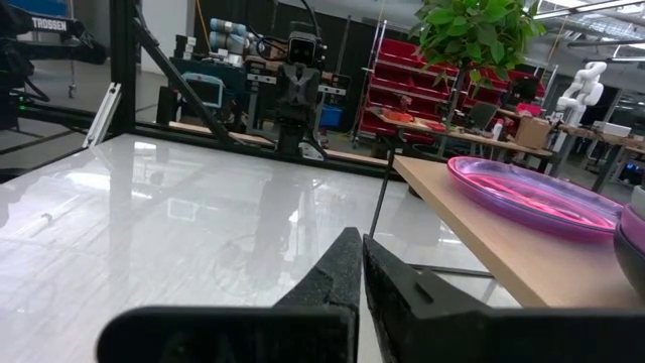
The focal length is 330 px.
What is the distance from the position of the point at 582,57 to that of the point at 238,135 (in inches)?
178.50

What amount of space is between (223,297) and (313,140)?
1.611ft

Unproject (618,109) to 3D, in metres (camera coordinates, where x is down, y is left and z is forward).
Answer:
(-0.786, -3.144, 3.469)

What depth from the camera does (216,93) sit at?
8.057 feet

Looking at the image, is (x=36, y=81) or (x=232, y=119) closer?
(x=36, y=81)

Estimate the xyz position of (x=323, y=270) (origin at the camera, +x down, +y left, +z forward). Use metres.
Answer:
(0.020, 0.000, 0.074)

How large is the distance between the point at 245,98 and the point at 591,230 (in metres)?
2.58

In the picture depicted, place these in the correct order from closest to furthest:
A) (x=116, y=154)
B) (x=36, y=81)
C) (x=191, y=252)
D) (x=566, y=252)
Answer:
(x=566, y=252)
(x=191, y=252)
(x=116, y=154)
(x=36, y=81)

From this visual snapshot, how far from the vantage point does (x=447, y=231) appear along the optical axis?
57.8cm

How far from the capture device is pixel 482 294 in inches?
16.19

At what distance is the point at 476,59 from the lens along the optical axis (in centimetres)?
55.1

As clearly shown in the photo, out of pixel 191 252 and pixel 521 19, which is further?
pixel 521 19

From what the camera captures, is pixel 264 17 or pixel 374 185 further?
pixel 264 17

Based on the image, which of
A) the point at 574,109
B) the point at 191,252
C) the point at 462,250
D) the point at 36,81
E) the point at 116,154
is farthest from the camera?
the point at 574,109

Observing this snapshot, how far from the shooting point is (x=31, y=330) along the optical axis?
243 millimetres

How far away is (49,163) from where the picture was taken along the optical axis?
0.50 metres

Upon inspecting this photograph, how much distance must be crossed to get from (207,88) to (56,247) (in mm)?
2316

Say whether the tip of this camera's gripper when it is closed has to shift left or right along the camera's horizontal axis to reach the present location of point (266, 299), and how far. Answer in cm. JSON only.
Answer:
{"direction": "left", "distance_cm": 6.9}

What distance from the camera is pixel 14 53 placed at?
0.66 meters

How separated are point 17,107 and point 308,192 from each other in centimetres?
63.7

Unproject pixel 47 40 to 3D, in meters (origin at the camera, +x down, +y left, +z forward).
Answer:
(-0.297, 0.580, 0.678)

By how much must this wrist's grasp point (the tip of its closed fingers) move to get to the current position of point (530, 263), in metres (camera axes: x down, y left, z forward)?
(0.030, -0.113, 0.086)

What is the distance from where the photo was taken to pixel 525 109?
3421mm

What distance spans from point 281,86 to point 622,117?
4.35 m

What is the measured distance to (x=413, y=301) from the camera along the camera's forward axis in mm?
60

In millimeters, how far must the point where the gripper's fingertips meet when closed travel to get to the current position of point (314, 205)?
451

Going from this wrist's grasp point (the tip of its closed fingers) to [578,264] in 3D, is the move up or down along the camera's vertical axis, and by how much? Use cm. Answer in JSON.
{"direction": "down", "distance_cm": 3.3}
